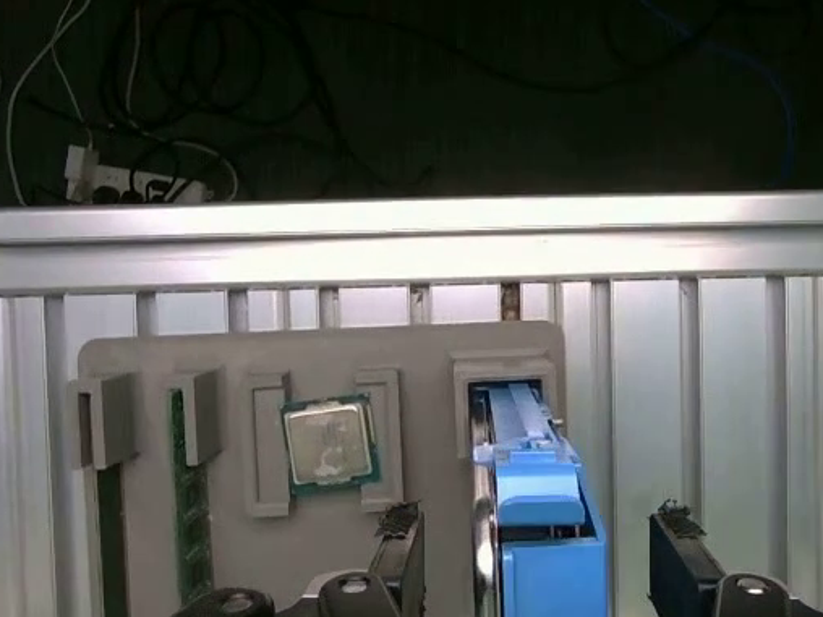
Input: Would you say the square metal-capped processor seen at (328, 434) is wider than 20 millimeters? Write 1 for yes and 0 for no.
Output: 1
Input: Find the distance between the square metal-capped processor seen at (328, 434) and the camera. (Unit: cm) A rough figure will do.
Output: 26 centimeters
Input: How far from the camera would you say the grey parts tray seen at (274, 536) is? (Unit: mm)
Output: 274 millimeters
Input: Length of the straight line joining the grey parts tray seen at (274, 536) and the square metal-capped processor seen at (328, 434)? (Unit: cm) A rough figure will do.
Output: 6 centimeters
